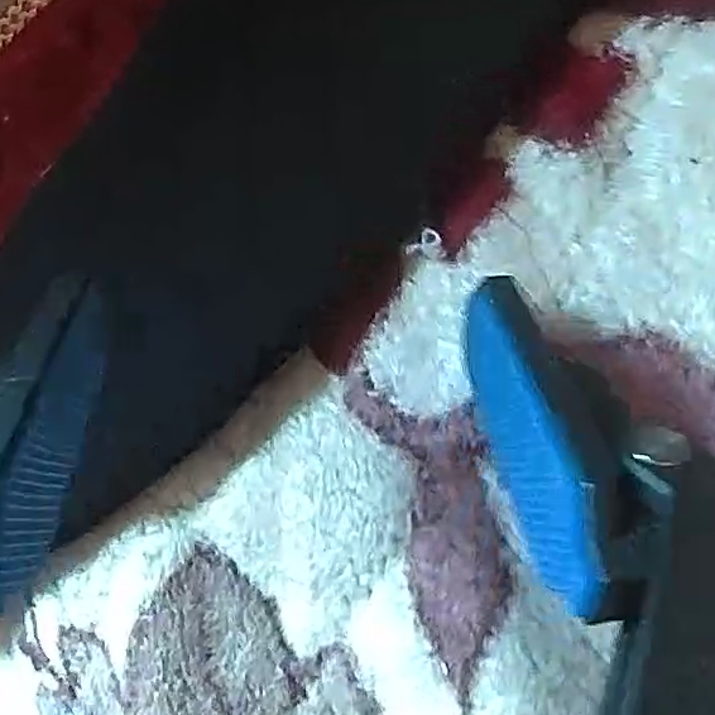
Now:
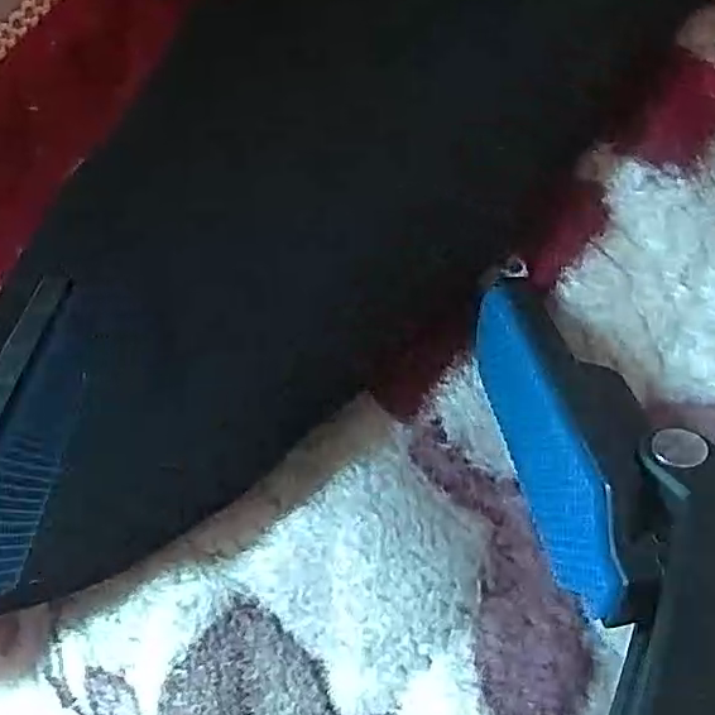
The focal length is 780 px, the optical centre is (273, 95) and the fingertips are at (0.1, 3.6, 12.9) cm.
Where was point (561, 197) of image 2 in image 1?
[470, 171]
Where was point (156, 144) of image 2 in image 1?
[121, 142]
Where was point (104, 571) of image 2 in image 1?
[77, 532]
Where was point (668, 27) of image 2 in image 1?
[561, 28]
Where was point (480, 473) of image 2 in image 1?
[405, 415]
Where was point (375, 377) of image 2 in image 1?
[312, 335]
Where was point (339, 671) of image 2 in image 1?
[289, 607]
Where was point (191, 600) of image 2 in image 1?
[155, 550]
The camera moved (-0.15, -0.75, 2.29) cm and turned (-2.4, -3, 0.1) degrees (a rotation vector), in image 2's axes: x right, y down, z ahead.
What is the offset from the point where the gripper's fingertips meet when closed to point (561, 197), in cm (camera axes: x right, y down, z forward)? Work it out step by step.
Same point in image 1: (470, 171)
Lens distortion: significant, but it mostly cancels in the depth
Corrected for the turn = (470, 171) rotated by (2.4, 3, -0.1) degrees = (513, 139)
Shift in y = 139 − 197 = -58 px
Pixels from centre = 139 − 95 = 44 px
Depth = (focal length × move down − pixels from centre × move ahead) ÷ shift = (780 × (-0.75) − 44 × 2.29) ÷ (-58) = (-585 − 100.76) ÷ (-58) = -685.76 ÷ (-58) = 11.8 cm
Right of the camera ≈ 4.6 cm
Down from the camera ≈ 1.6 cm
Offset = (right, down, depth) − fingertips = (4.6, 1.6, 11.8) − (0.1, 3.6, 12.9) = (4.5, -2.0, -1.1) cm
Would closing now pinch that exact spot? no
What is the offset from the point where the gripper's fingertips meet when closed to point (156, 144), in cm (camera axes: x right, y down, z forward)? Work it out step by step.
Same point in image 1: (121, 142)
Lens distortion: small
Corrected for the turn = (121, 142) rotated by (2.4, 3, -0.1) degrees = (163, 109)
Shift in y = 109 − 144 = -35 px
Pixels from centre = 109 − 95 = 14 px
Depth = (focal length × move down − pixels from centre × move ahead) ÷ shift = (780 × (-0.75) − 14 × 2.29) ÷ (-35) = (-585 − 32.06) ÷ (-35) = -617.06 ÷ (-35) = 17.6 cm
Right of the camera = (x − centre x) × depth ÷ focal length = (156 − 273) × 17.6 ÷ 780 = -2.6 cm
Down from the camera = (y − centre y) × depth ÷ focal length = (144 − 95) × 17.6 ÷ 780 = 1.1 cm
Offset = (right, down, depth) − fingertips = (-2.6, 1.1, 17.6) − (0.1, 3.6, 12.9) = (-2.7, -2.5, 4.7) cm
Would closing now pinch that exact spot? no
